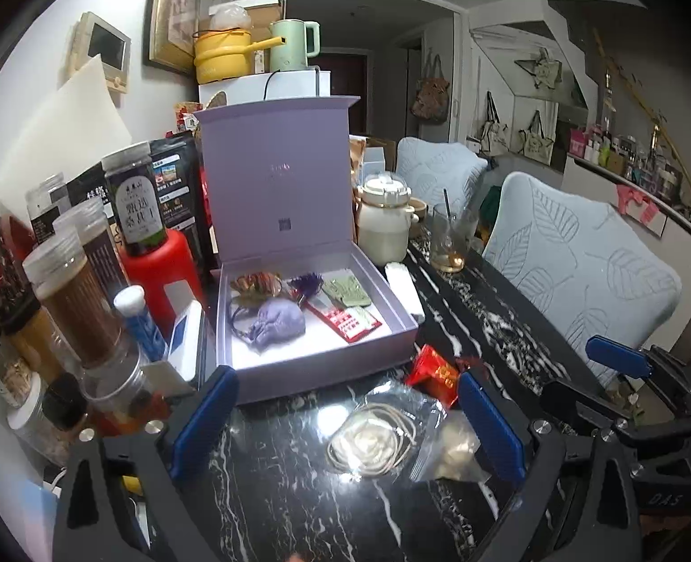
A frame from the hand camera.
i need the depth for the open lilac box at x=390, y=299
A) 85.6 cm
B) 35.4 cm
C) 55.1 cm
D) 22.8 cm
Answer: B
Can you estimate how far the surface at x=139, y=323 is from the open lilac box at x=390, y=299?
A) 128.2 cm
B) 48.0 cm
C) 29.4 cm
D) 78.4 cm
Answer: C
Judging from the image, how far is the purple pouch at x=277, y=321 from the surface at x=501, y=408?
A) 29.4 cm
B) 295.4 cm
C) 136.8 cm
D) 63.4 cm
Answer: A
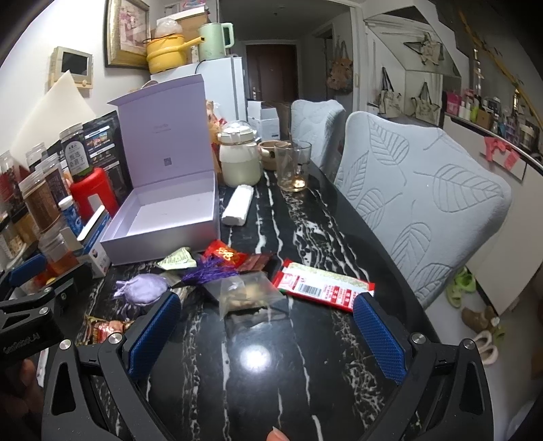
i need the depth for the green sachet at x=178, y=260
A) 91.0 cm
B) 50.3 cm
C) 15.4 cm
D) 27.9 cm
Answer: D
Can you estimate how far the lilac satin pouch at x=144, y=288 is from the green sachet at x=178, y=260?
A) 4.1 cm
B) 7.8 cm
Answer: B
Judging from the image, how far is the white roll at x=239, y=205 from the open lilac box at x=163, y=217?
A) 17.9 cm
B) 11.8 cm
C) 7.8 cm
Answer: A
